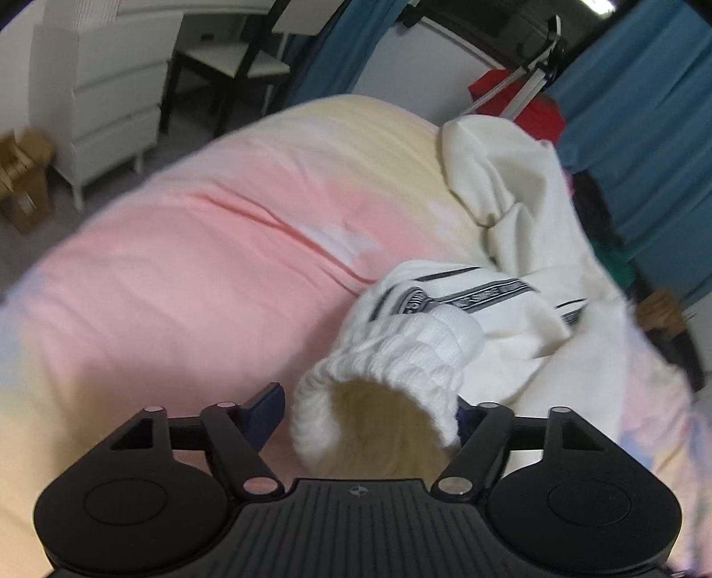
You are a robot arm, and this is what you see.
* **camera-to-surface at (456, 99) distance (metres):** 1.42
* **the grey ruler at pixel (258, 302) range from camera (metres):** not in this picture
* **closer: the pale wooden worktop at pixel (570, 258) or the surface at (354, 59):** not found
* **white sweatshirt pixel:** (525, 249)
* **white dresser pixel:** (111, 93)
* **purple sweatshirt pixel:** no purple sweatshirt visible
